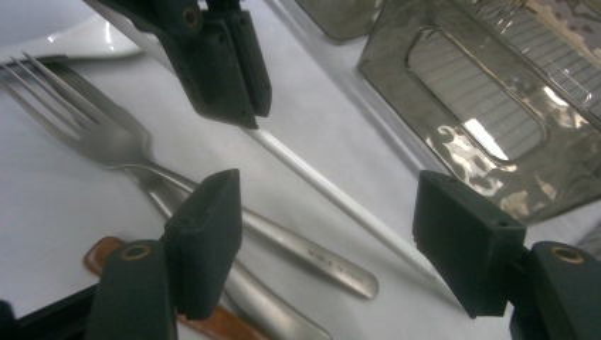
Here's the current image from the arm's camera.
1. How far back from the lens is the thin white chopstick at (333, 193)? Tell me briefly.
The z-distance from the camera to the thin white chopstick at (333, 193) is 6.7in.
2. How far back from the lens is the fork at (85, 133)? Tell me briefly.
The z-distance from the camera to the fork at (85, 133) is 5.8in.
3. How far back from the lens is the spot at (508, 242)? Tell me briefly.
The z-distance from the camera to the spot at (508, 242) is 2.7in.
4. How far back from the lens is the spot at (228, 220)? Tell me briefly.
The z-distance from the camera to the spot at (228, 220) is 3.3in.
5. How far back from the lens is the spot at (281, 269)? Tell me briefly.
The z-distance from the camera to the spot at (281, 269) is 5.7in.
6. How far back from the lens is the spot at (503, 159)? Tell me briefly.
The z-distance from the camera to the spot at (503, 159) is 6.3in.
